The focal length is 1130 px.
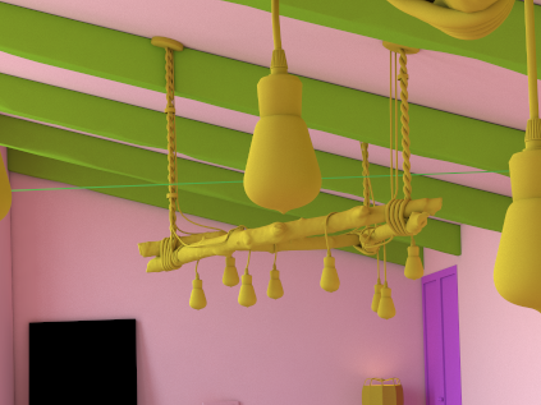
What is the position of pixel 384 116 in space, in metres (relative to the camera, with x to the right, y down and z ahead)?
(0.68, -0.51, 6.90)

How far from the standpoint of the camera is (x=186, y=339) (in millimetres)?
12282

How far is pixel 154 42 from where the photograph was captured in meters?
6.82

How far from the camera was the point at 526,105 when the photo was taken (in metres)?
6.43

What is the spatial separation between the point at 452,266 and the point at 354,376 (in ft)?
6.54

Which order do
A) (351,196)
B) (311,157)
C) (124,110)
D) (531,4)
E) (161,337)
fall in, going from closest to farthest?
(531,4) < (311,157) < (124,110) < (351,196) < (161,337)

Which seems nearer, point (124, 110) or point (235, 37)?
point (235, 37)

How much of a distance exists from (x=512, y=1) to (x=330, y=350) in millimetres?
11059

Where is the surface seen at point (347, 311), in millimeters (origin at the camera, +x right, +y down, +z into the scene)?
(845, 1196, 12445)

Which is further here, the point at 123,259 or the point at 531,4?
the point at 123,259

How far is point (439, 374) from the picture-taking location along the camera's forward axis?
38.6 feet

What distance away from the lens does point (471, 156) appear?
6.91m

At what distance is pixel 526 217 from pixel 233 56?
5.71 metres

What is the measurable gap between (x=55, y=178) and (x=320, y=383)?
143 inches

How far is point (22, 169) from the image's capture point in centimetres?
1229

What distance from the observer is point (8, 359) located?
11.8 meters

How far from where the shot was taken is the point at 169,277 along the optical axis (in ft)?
40.6

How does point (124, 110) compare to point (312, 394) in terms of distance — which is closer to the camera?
point (124, 110)

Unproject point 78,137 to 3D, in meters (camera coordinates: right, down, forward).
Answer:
(-1.78, -0.60, 10.62)

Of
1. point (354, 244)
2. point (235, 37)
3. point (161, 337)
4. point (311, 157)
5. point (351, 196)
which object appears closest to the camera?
point (311, 157)

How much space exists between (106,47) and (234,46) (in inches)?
31.3

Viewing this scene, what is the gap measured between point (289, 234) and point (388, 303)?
749 mm

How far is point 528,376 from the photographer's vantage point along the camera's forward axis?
8576 mm
